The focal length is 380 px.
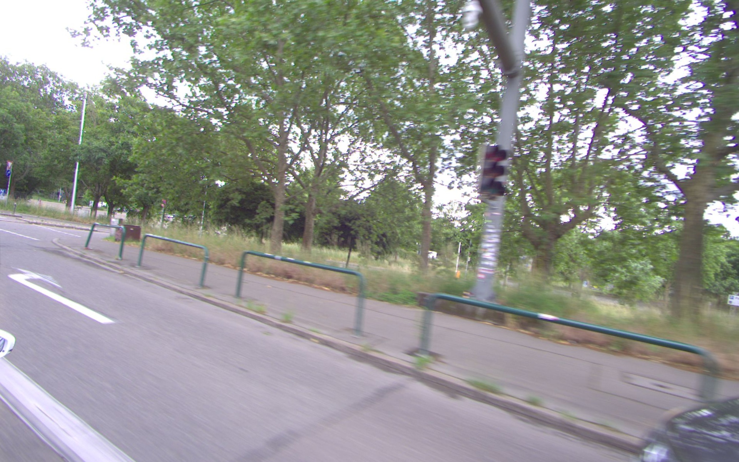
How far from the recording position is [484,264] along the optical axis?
833cm

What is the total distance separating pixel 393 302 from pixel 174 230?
1163 cm

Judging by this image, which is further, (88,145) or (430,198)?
(88,145)

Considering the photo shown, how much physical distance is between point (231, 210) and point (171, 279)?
1658 centimetres

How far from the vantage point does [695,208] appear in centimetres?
903

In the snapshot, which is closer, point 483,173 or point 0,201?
point 483,173

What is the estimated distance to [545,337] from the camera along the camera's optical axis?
282 inches

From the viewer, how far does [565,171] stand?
9.60m

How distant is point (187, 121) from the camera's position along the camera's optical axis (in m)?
14.0

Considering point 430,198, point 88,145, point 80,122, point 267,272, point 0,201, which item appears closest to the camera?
point 267,272

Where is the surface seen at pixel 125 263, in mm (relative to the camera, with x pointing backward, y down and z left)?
(-10241, 579, 6615)

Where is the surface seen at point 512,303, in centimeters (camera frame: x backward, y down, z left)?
(-860, 136, -321)

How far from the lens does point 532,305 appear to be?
864cm

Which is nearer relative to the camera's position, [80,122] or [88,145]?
[88,145]

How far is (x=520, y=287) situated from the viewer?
8753 mm

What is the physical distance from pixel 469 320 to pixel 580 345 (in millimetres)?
2052

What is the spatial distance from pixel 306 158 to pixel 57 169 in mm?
31033

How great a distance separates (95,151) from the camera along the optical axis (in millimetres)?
32334

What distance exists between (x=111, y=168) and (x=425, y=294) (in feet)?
122

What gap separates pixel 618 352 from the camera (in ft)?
22.1

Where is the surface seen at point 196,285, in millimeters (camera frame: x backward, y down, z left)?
(-8435, 946, 3880)

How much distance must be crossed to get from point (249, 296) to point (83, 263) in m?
5.24

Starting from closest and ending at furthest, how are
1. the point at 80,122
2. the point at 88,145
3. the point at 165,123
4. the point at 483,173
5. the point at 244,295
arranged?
the point at 483,173 < the point at 244,295 < the point at 165,123 < the point at 88,145 < the point at 80,122
